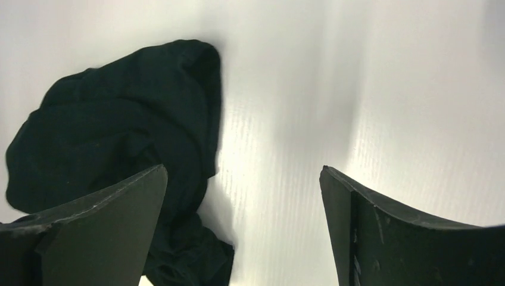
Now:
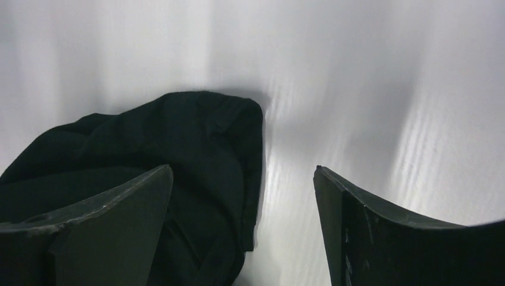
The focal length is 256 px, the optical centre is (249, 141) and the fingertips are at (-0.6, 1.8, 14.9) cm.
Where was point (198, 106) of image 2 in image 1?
[169, 54]
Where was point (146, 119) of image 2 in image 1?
[126, 69]
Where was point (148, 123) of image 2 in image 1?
[127, 72]
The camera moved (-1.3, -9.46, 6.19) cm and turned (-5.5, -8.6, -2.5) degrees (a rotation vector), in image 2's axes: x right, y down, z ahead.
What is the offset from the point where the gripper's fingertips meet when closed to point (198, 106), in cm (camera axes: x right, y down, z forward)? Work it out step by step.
Same point in image 1: (169, 54)
Lens distortion: small
With the camera's turn undone = (169, 54) rotated by (5.5, 8.6, 2.5) degrees = (212, 26)
Parallax in y = 26 - 106 = -80 px
Pixels from centre = 26 - 141 = -115 px
Depth = (focal length * move down - pixels from centre * move ahead) / parallax = (256 * (-9.46) - (-115) * 6.19) / (-80) = (-2421.76 - (-711.85)) / (-80) = -1709.91 / (-80) = 21.4 cm
Right of the camera = (x - centre x) * depth / focal length = (198 - 249) * 21.4 / 256 = -4.3 cm
Down from the camera = (y - centre y) * depth / focal length = (106 - 141) * 21.4 / 256 = -2.9 cm
Offset = (right, down, depth) - fingertips = (-4.3, -2.9, 21.4) - (-0.6, 1.8, 14.9) = (-3.7, -4.7, 6.5) cm
Would closing now pinch that exact spot? no
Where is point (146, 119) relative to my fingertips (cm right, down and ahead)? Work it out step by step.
Same point in image 1: (126, 69)
Lens distortion: small
With the camera's turn undone = (126, 69) rotated by (5.5, 8.6, 2.5) degrees = (171, 42)
Parallax in y = 42 - 119 = -77 px
Pixels from centre = 42 - 141 = -99 px
Depth = (focal length * move down - pixels from centre * move ahead) / parallax = (256 * (-9.46) - (-99) * 6.19) / (-77) = (-2421.76 - (-612.81)) / (-77) = -1808.95 / (-77) = 23.5 cm
Right of the camera = (x - centre x) * depth / focal length = (146 - 249) * 23.5 / 256 = -9.5 cm
Down from the camera = (y - centre y) * depth / focal length = (119 - 141) * 23.5 / 256 = -2.0 cm
Offset = (right, down, depth) - fingertips = (-9.5, -2.0, 23.5) - (-0.6, 1.8, 14.9) = (-8.9, -3.8, 8.6) cm
Would closing now pinch that exact spot? no
